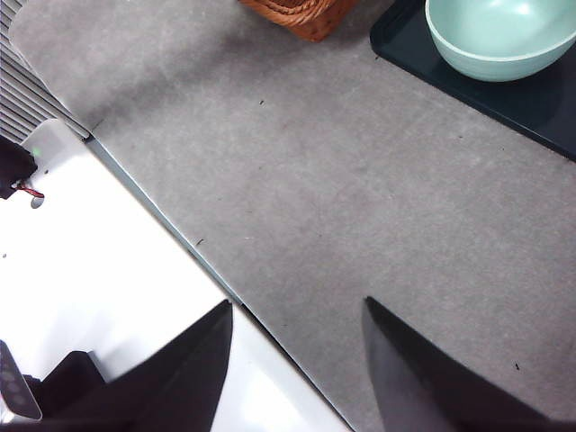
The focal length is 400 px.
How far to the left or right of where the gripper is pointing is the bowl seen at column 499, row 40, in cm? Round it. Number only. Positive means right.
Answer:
18
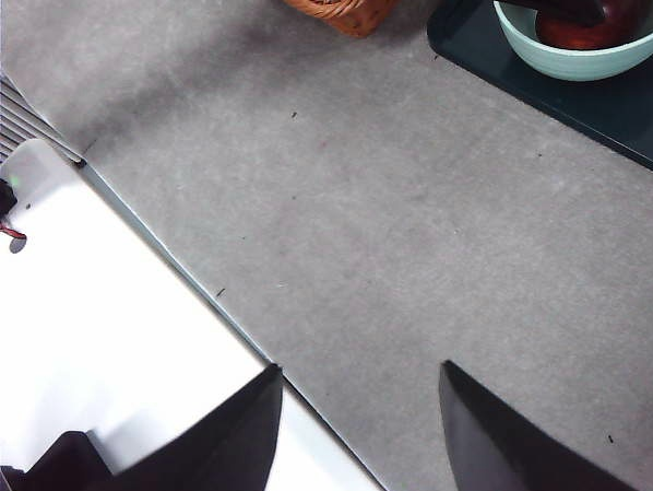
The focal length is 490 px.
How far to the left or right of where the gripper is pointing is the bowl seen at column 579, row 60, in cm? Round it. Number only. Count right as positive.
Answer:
13
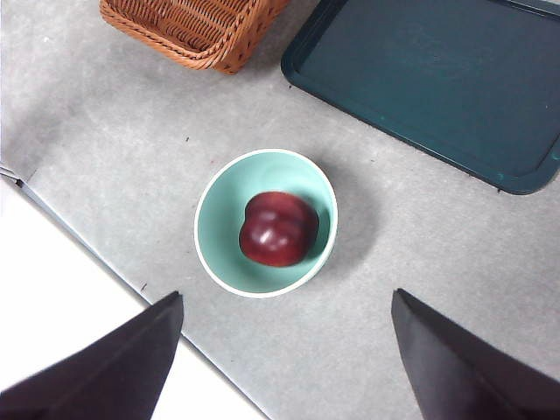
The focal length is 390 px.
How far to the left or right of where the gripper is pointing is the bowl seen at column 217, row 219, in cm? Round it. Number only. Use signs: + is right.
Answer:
-6
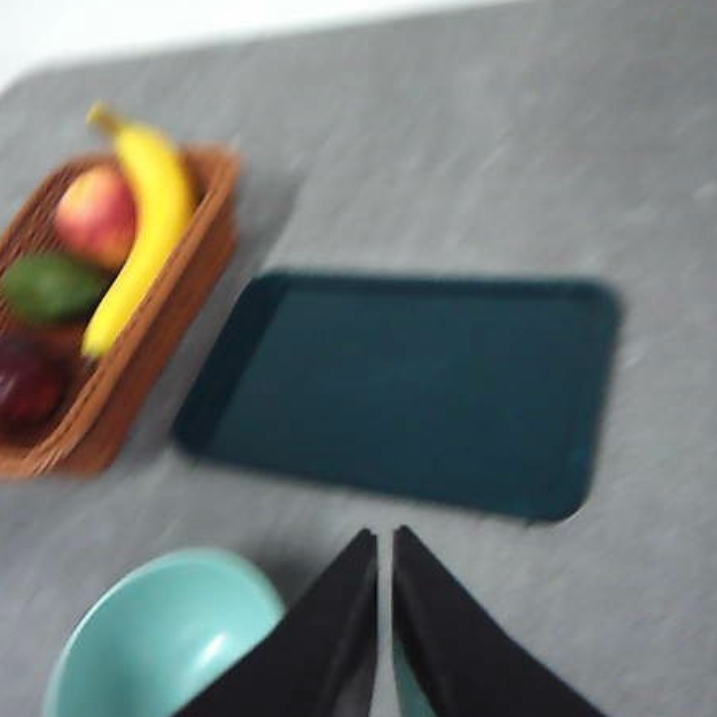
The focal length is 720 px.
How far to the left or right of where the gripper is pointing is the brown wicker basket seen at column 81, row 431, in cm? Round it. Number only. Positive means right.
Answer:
-18
